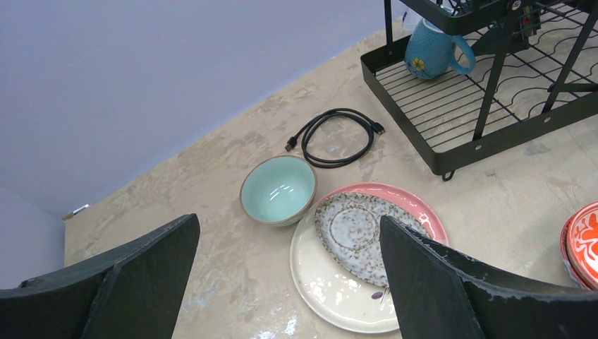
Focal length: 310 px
(1) Are the fingertips left or right of the teal bowl at <281, 181> from this viewpoint?
Solution: right
(2) Which side of the grey speckled oval dish at <350, 212> are the jaws on in the picture, left or right?
Solution: left
(3) Does the cream-and-pink plate at <350, 301> show up to the left of the hand in the frame?
Solution: No
